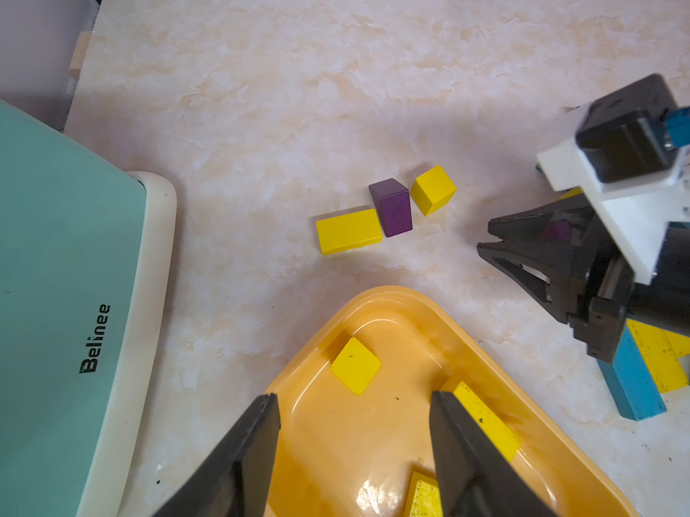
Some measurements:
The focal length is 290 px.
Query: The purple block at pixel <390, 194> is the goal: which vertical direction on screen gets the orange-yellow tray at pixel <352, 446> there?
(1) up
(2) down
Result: 1
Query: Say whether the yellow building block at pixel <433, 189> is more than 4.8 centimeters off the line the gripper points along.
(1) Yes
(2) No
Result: 1
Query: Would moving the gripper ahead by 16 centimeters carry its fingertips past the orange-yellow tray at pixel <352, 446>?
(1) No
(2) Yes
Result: 2
